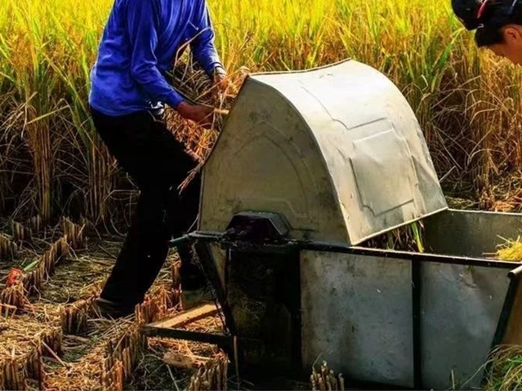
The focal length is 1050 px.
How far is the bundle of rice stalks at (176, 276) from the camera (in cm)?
463.7
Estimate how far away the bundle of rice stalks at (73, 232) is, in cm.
524.6
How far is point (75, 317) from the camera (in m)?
4.19
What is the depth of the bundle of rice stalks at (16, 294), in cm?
448.4
